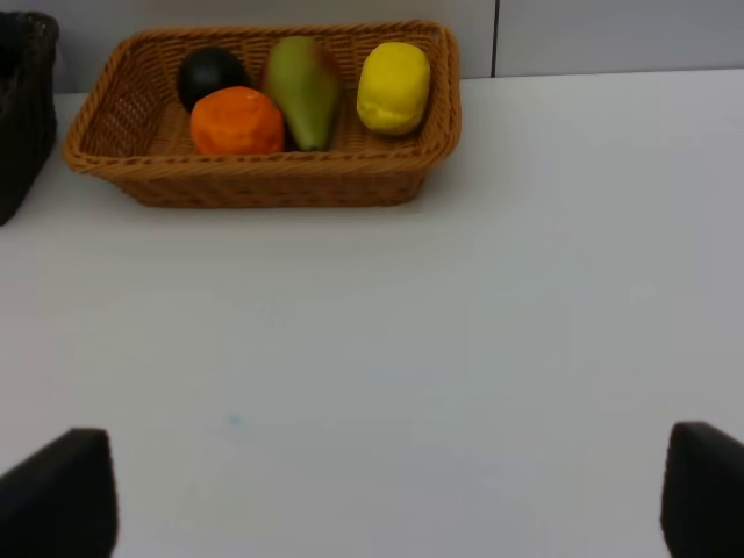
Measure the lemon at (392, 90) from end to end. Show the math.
True size ≈ 7.5 cm
Opposite edges: (386, 132), (401, 43)
Size in the image = √((401 − 386)² + (132 − 43)²) = 90 px
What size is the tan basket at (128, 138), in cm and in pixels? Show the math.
True size ≈ 29.2 cm
Opposite edges: (75, 121), (459, 111)
Size in the image = √((459 − 75)² + (121 − 111)²) = 384 px
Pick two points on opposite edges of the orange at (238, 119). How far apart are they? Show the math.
True size ≈ 7.1 cm
Opposite edges: (190, 121), (281, 119)
Size in the image = √((281 − 190)² + (121 − 119)²) = 91 px
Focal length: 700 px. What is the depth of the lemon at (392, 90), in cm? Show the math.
Distance = focal length × true size / size in the image = 700 × 7.5 / 90 = 58.3 cm
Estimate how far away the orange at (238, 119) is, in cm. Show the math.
Distance = focal length × true size / size in the image = 700 × 7.1 / 91 = 54.6 cm
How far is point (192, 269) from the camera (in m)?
0.524
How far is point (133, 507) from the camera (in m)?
0.400
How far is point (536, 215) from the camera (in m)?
0.537
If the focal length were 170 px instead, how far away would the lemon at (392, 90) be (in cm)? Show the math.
Distance = focal length × true size / size in the image = 170 × 7.5 / 90 = 14.2 cm
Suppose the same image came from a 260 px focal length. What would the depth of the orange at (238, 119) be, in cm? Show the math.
Distance = focal length × true size / size in the image = 260 × 7.1 / 91 = 20.3 cm
